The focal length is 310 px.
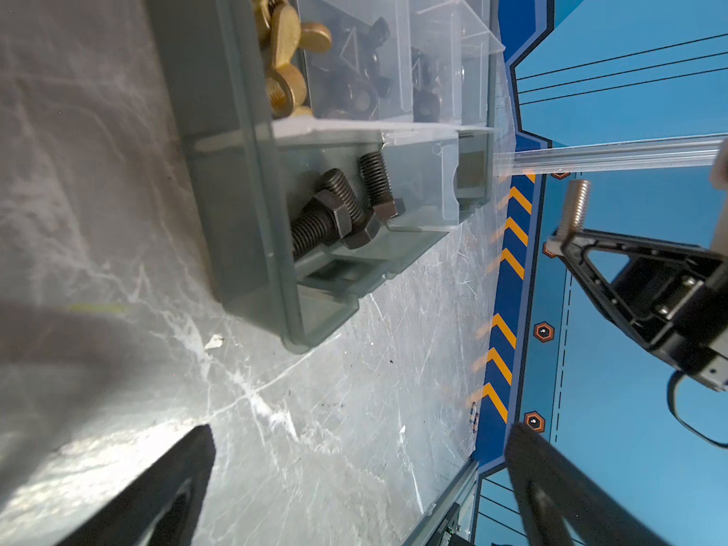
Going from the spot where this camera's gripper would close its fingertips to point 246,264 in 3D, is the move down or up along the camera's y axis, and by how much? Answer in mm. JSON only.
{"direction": "up", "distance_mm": 52}

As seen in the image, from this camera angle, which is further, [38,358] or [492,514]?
[492,514]

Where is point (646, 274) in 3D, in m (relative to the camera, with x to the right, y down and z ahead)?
(0.195, 0.001, 0.212)

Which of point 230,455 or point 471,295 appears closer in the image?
point 230,455

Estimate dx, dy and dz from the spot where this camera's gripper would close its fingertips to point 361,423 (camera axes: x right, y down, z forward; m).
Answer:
(0.000, 0.061, 0.147)

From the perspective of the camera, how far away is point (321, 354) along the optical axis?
191mm

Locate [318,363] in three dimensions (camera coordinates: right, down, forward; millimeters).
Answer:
(-28, 52, 189)

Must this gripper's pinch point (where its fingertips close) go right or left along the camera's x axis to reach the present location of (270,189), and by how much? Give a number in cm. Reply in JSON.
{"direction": "left", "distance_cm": 2.5}

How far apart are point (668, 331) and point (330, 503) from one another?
250 millimetres

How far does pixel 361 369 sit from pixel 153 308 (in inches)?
6.15

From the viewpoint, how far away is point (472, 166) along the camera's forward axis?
324mm

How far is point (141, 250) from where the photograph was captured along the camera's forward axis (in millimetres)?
103

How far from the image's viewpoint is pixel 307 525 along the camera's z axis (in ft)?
0.648

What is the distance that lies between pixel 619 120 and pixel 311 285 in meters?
0.807

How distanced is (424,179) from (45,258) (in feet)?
0.622

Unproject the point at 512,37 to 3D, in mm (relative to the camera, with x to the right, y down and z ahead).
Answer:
(256, -379, 521)

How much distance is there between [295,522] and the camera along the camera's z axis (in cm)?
18.7

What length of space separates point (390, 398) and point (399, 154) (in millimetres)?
198

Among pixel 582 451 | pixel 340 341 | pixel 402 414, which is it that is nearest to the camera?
pixel 340 341

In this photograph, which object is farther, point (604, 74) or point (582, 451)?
point (582, 451)

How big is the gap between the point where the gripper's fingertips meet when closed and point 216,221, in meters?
0.085

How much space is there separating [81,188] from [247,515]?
15.4 centimetres

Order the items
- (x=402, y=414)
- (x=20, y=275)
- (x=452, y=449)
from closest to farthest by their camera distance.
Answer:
1. (x=20, y=275)
2. (x=402, y=414)
3. (x=452, y=449)

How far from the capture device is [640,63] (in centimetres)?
51.2

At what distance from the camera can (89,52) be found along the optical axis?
86 mm

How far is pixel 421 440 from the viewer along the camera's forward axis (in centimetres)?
36.9

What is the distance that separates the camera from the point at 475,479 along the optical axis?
711 millimetres
